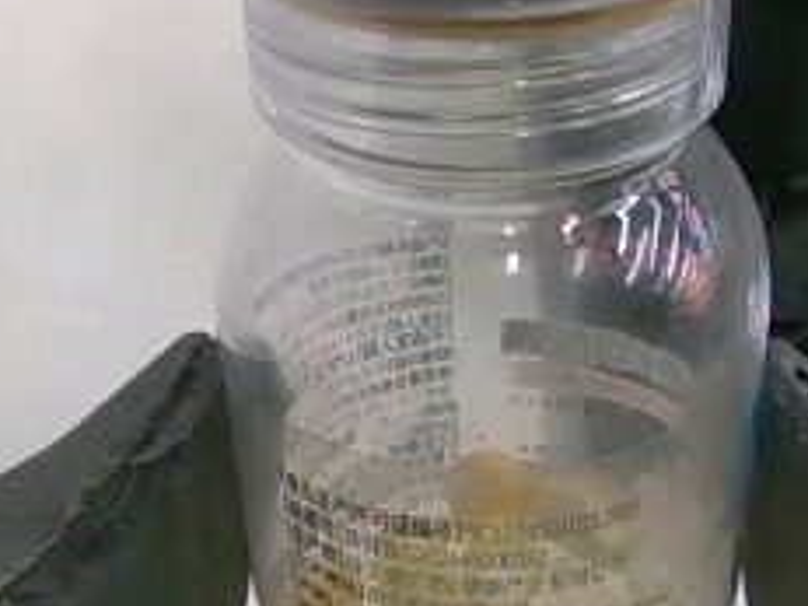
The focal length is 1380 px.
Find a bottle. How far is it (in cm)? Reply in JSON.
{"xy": [494, 288], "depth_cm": 10.4}
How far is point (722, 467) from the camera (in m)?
0.120
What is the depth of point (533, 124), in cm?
9.8
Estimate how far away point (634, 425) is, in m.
0.111
